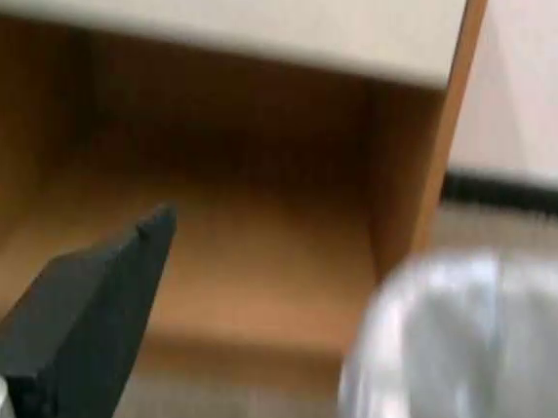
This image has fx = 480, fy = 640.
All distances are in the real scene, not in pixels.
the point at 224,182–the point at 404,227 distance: 24.8 cm
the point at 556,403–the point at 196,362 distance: 33.5 cm
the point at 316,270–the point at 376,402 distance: 36.4 cm
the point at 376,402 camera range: 14.0 cm
